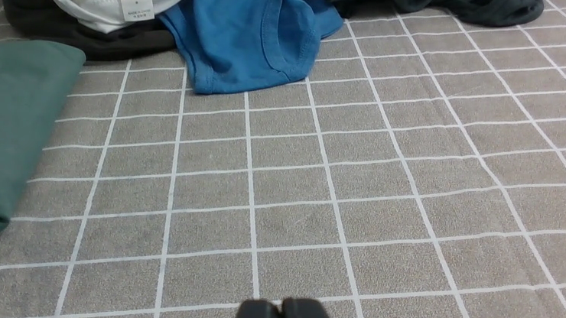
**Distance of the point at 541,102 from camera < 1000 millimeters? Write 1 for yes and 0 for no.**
1

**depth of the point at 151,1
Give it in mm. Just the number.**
562

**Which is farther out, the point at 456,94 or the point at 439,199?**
point at 456,94

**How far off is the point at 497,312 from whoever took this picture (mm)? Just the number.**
330

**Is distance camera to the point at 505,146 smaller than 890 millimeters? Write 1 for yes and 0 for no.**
1

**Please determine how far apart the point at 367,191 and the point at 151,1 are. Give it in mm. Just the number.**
262

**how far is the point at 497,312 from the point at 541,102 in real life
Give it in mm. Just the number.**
213

